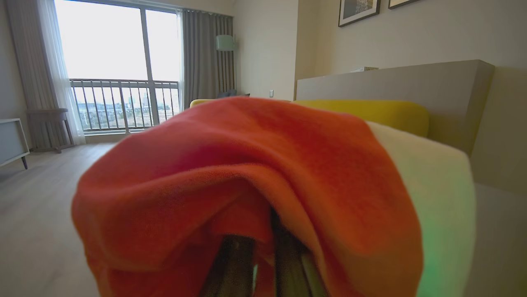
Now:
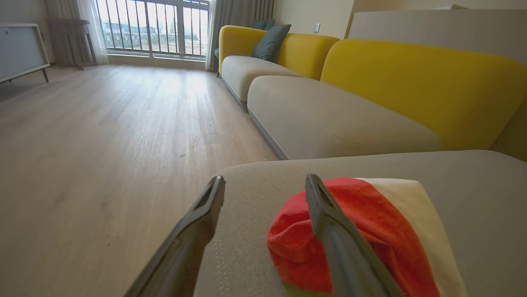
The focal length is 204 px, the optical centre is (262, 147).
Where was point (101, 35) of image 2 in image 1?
[78, 119]
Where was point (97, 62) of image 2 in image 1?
[74, 144]
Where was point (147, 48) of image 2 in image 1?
[123, 125]
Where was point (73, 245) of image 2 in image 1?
out of view
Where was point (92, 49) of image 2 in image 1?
[69, 133]
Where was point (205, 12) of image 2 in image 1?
[175, 90]
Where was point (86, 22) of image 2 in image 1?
[64, 110]
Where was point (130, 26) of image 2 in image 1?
[106, 108]
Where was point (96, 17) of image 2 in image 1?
[73, 103]
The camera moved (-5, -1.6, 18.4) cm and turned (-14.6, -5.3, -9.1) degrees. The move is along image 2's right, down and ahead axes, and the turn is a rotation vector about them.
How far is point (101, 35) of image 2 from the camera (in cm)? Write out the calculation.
Match in image 1: (78, 119)
Lens distortion: too large to triangulate
Depth ~ 272.1 cm
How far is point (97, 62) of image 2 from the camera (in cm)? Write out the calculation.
Match in image 1: (74, 144)
Lens distortion: too large to triangulate
Depth ~ 279.1 cm
